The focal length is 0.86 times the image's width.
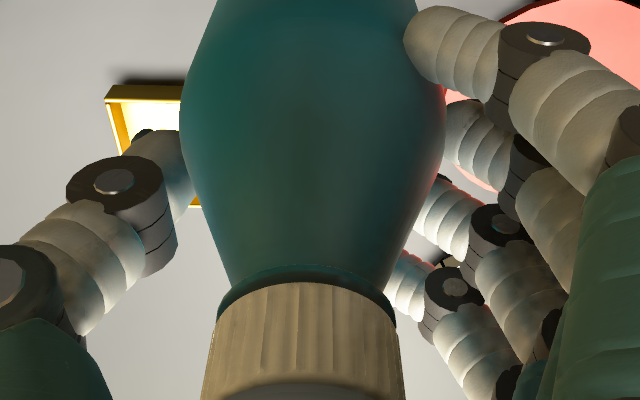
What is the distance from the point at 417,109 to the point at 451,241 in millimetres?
39

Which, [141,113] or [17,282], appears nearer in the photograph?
[17,282]

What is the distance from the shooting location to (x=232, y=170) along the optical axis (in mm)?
103

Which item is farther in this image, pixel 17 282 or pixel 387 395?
pixel 17 282

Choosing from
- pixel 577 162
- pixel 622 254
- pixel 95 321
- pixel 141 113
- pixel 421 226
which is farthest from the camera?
pixel 141 113

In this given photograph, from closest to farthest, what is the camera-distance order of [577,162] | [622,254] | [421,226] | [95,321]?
1. [622,254]
2. [577,162]
3. [95,321]
4. [421,226]

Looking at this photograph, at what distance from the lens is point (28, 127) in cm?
32.0

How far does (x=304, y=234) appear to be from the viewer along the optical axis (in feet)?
0.298

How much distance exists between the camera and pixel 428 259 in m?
0.377

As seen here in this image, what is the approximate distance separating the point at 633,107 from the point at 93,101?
286 millimetres

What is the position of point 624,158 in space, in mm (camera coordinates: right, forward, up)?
(42, 76, 6)

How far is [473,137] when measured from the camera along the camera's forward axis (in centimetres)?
12.4

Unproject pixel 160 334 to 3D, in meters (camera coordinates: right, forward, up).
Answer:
(-0.127, 0.442, -0.107)

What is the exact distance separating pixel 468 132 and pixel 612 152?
0.048m

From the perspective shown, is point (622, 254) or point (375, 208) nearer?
point (622, 254)

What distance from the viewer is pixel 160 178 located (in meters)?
0.121

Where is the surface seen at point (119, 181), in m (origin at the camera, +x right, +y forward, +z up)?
(-0.043, 0.120, 0.004)

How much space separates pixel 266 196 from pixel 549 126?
0.048 meters

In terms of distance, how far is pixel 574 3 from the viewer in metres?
0.257

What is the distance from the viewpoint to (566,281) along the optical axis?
100 mm

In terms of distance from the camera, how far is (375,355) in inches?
2.98

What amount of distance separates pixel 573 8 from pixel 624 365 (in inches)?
9.88

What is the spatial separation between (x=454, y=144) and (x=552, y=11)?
0.171 metres
